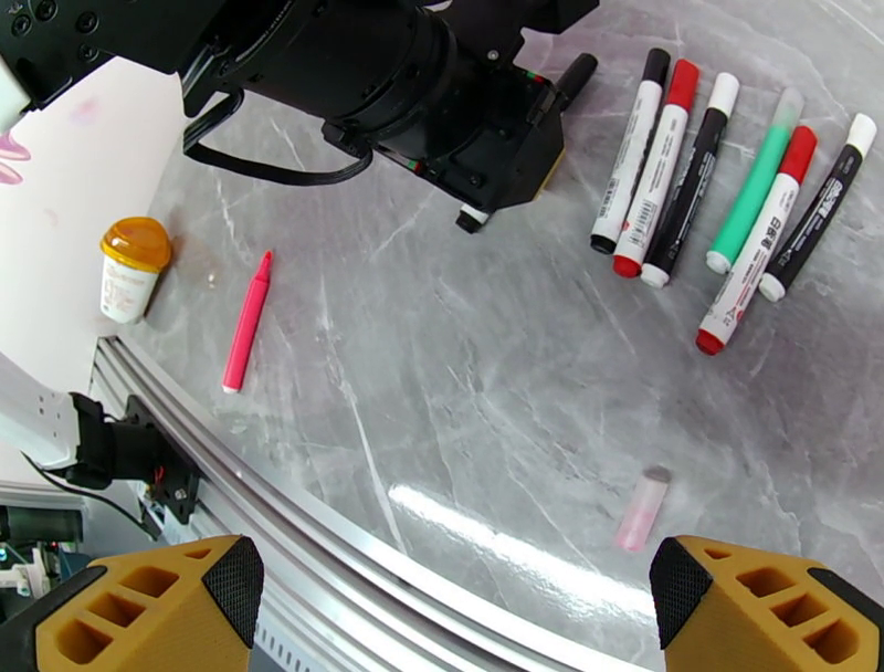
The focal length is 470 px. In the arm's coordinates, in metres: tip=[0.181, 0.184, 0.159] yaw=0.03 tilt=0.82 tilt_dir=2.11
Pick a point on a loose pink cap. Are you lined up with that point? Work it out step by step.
Loose pink cap: at (641, 508)
Spot straight below the gripper: (600, 489)
Gap right in the image ≈ 0.023 m
Gap up in the image ≈ -0.010 m
Image right, in the arm's axes = (cos(yaw), sin(yaw)) = (cos(0.03), sin(0.03)) = (1.000, 0.030)
Image up, in the arm's axes = (-sin(yaw), cos(yaw)) = (-0.030, 1.000)
Move = gap right × image right + gap up × image up = 0.023 × (1.000, 0.030) + (-0.010) × (-0.030, 1.000) = (0.023, -0.009) m
New position = tip + move = (0.181, 0.184) + (0.023, -0.009) = (0.204, 0.175) m
Length of the move = √(0.023² + (-0.009)²) = 0.025 m
Lined up (within 0.02 m)? 0.025 ≥ 0.02, so no
